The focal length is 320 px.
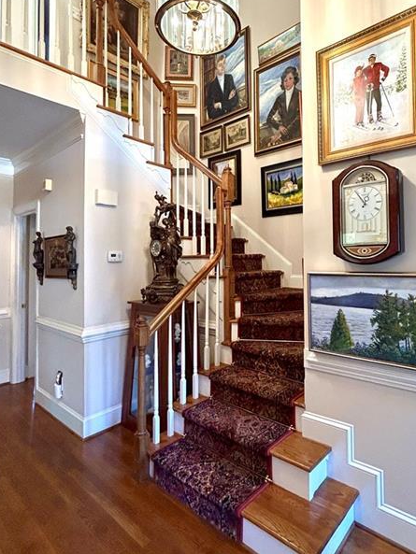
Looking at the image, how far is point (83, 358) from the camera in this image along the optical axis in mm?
2860

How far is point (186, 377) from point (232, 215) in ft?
7.44

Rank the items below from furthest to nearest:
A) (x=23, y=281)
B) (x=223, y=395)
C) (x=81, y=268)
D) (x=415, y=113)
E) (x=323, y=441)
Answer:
(x=23, y=281)
(x=81, y=268)
(x=223, y=395)
(x=323, y=441)
(x=415, y=113)

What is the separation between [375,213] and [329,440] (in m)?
1.30

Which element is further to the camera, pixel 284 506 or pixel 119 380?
pixel 119 380

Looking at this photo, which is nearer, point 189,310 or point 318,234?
point 318,234

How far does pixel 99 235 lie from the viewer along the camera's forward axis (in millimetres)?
2898

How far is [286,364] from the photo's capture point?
7.46 ft

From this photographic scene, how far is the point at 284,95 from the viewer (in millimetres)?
3466

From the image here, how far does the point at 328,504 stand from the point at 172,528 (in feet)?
2.84

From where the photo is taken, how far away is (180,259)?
3172 millimetres

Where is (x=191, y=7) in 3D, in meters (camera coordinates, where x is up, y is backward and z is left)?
(1.25, -1.45, 0.07)

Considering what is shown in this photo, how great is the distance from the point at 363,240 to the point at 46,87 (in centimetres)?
263

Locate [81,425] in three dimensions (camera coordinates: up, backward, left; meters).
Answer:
(-1.28, -2.85, 1.08)

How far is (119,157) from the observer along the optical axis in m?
3.01

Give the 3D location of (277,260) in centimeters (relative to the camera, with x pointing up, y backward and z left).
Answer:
(20, -361, -81)

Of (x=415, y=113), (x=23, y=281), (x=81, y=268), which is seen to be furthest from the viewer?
(x=23, y=281)

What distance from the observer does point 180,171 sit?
4274 mm

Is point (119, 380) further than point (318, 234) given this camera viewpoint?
Yes

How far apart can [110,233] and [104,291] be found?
1.78ft

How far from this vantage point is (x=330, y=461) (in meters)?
1.80

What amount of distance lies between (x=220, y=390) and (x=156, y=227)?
4.90 ft

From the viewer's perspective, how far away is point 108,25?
4.00 meters
